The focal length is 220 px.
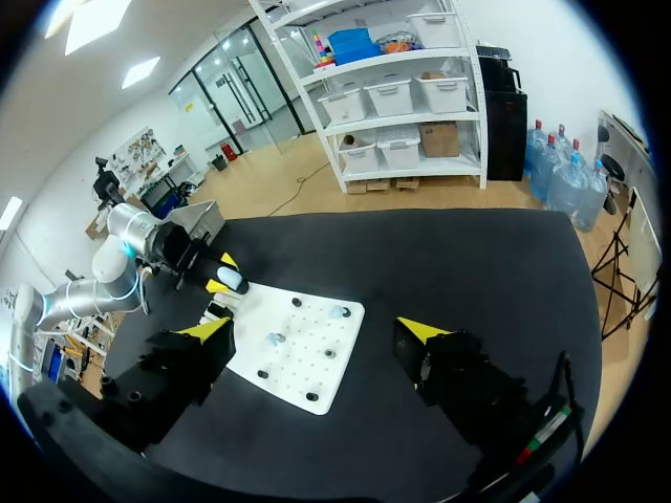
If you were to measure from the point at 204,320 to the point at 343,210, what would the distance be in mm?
1437

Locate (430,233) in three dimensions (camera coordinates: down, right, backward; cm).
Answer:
(-1.8, 17.4, -32.7)

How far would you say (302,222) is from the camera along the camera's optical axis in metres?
0.474

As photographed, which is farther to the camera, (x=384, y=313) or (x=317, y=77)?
(x=317, y=77)

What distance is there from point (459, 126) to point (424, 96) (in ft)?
1.999

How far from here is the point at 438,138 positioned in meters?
1.288

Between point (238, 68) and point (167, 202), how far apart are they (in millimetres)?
2409

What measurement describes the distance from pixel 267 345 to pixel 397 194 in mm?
1527

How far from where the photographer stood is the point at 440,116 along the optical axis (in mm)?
1029

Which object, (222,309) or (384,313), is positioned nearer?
(384,313)

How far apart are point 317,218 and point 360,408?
0.361 m

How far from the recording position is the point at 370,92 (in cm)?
110.7

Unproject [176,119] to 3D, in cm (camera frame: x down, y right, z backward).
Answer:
(-254.3, -296.2, -327.2)

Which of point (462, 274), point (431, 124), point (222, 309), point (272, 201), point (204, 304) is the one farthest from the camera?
point (272, 201)

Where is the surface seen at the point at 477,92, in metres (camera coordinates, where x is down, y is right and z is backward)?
(-0.873, 0.894, -0.804)

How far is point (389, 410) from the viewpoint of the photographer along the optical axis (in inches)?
7.33

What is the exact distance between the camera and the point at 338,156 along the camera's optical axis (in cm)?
181.7

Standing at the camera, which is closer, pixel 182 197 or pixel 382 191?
pixel 382 191

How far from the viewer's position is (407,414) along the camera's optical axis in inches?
6.89

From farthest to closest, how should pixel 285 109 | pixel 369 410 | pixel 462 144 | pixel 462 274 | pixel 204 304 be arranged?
pixel 285 109 > pixel 462 144 > pixel 204 304 > pixel 462 274 > pixel 369 410

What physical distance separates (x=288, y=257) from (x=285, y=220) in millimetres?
120

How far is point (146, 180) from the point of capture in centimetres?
293.8

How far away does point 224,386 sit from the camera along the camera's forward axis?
10.69 inches
